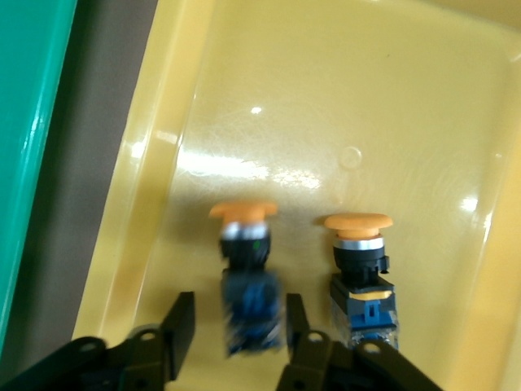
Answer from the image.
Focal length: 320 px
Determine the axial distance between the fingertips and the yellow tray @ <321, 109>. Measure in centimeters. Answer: 5.2
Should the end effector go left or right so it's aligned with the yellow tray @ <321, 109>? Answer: right
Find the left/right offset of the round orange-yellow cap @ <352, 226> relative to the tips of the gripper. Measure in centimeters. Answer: right 6.3
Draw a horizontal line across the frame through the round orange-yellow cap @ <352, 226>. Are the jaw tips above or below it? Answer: below
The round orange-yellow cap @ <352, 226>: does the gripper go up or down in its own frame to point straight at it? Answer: up
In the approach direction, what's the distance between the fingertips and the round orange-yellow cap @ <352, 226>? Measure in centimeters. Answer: 2.4
